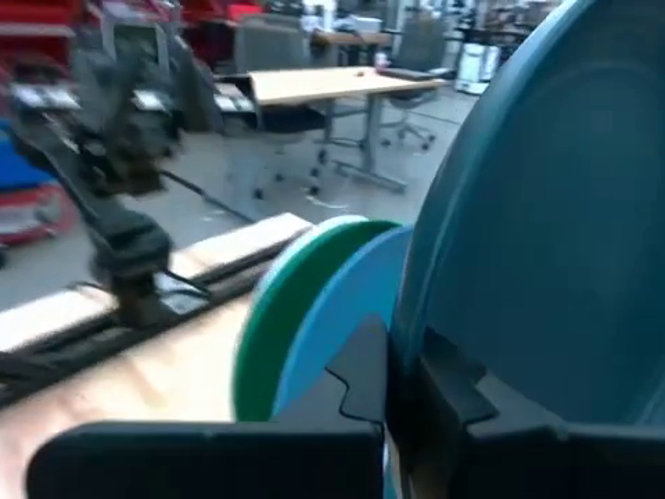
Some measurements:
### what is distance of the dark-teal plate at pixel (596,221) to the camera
135 mm

